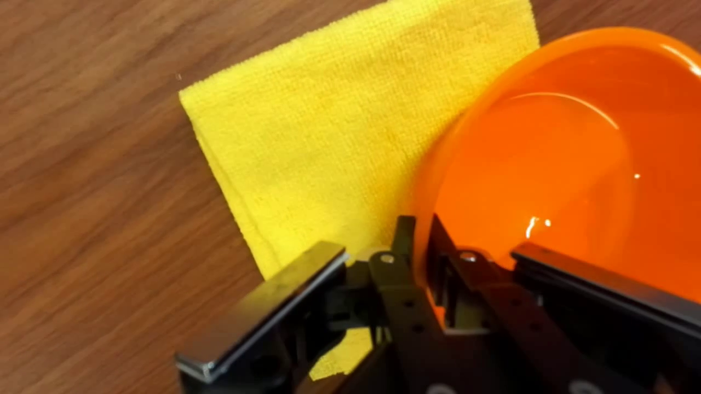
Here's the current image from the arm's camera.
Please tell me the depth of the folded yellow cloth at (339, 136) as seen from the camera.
0.172 metres.

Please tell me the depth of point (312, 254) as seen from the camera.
0.127 metres.

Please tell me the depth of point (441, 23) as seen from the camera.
0.167 metres.

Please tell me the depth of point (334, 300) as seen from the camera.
0.106 metres.

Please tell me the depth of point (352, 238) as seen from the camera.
0.187 metres.

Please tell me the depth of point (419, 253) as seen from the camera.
0.140 metres.

